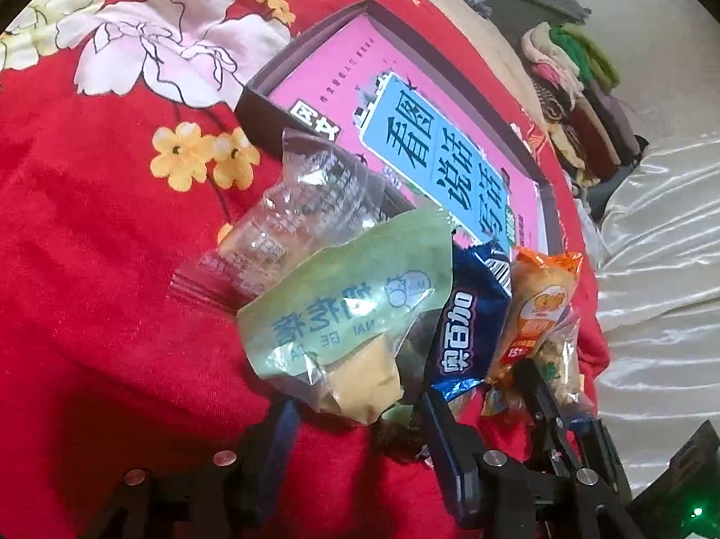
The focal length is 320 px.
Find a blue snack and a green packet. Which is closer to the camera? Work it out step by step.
Blue snack: at (474, 314), depth ~ 11.6 cm
Green packet: at (368, 286), depth ~ 9.4 cm
Depths: 9.4 < 11.6
Closer to the camera: green packet
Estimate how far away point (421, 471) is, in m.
0.159
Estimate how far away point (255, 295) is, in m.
0.098
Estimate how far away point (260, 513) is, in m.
0.060
